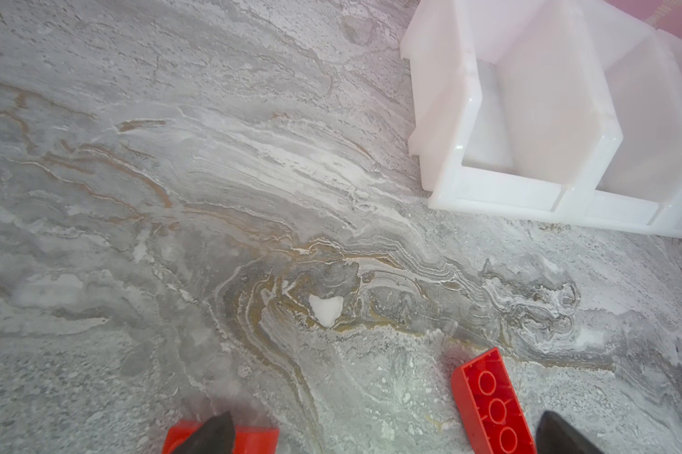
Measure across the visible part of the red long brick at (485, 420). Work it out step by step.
Physical size ~ 3.8 cm
Endpoints: (464, 429), (521, 407)
Apparent size = sqrt((521 - 464)**2 + (429 - 407)**2) = 61 px
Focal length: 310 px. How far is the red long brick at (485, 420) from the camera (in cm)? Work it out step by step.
Distance = focal length * physical size / apparent size = 310 * 3.8 / 61 = 19.3 cm
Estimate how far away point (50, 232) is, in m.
0.153
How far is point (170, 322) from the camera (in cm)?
16.1
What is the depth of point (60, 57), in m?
0.176
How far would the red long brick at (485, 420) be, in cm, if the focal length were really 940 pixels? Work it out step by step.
Distance = focal length * physical size / apparent size = 940 * 3.8 / 61 = 58.6 cm
